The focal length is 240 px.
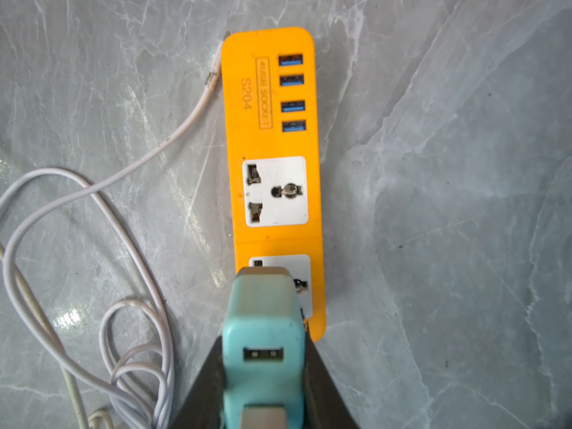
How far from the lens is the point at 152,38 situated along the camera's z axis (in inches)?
5.83

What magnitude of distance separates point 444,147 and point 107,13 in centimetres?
23.2

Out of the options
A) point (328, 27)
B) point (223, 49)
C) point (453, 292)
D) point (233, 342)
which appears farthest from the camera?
point (453, 292)

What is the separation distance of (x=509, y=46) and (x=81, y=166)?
0.28 m

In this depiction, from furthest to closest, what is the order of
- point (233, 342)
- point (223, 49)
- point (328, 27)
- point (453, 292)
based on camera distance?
point (453, 292)
point (328, 27)
point (223, 49)
point (233, 342)

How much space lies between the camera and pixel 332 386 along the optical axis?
0.07 m

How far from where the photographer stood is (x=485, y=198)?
6.68 inches

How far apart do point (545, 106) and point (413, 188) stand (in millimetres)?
91

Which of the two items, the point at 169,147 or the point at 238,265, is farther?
the point at 169,147

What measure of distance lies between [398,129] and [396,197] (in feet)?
0.13

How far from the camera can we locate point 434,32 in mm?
157

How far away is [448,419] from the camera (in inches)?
7.24

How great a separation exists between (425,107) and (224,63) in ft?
0.41

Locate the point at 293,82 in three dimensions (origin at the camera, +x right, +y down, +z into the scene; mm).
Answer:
(3, -64, 127)

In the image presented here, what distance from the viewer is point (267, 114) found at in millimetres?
127

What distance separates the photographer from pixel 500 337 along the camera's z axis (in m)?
0.18

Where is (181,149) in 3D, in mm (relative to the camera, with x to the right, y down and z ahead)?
(-70, -41, 156)

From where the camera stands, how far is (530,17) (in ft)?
0.52

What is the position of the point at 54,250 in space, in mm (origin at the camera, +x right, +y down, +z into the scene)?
(-164, 24, 158)

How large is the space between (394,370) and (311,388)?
13.7 centimetres

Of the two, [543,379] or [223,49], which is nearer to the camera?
[223,49]

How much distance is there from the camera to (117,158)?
15.4cm

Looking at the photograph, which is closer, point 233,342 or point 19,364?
point 233,342
